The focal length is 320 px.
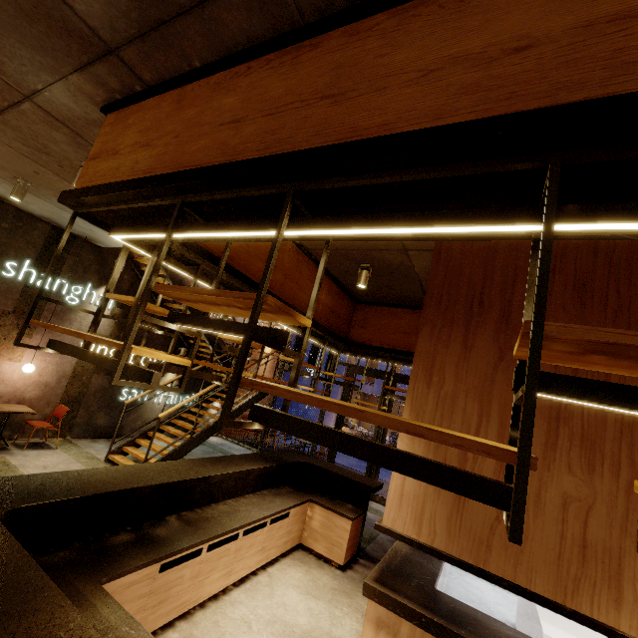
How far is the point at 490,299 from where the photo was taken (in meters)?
2.92

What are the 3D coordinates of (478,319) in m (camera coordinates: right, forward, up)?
(1.46, 2.92, 0.00)

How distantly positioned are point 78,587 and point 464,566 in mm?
2882

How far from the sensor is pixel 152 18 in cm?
203

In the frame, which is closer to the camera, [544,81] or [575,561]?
[544,81]

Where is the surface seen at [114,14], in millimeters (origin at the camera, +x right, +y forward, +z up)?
(-1323, 2061, 1967)

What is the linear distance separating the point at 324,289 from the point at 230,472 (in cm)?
320

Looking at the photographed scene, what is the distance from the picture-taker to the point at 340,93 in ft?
5.26

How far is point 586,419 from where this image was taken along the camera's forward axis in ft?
7.81

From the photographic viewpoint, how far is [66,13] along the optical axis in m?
2.13

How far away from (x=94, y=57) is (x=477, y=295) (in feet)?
12.1

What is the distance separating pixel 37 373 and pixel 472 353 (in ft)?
28.6

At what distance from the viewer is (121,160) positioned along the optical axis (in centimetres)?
251

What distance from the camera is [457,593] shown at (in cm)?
522

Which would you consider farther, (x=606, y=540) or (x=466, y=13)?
(x=606, y=540)

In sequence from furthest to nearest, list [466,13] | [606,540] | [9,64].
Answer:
[9,64] > [606,540] > [466,13]

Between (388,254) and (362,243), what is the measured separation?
1.35 ft

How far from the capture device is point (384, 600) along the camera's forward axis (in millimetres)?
2561

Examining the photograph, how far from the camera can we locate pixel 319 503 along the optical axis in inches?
212

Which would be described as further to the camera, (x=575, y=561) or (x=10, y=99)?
(x=10, y=99)

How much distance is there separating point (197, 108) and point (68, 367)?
7817mm

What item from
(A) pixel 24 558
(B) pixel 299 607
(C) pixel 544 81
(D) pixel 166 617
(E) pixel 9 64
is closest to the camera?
(C) pixel 544 81

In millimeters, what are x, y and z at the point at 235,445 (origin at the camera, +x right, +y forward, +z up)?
(-2960, 11344, -4484)
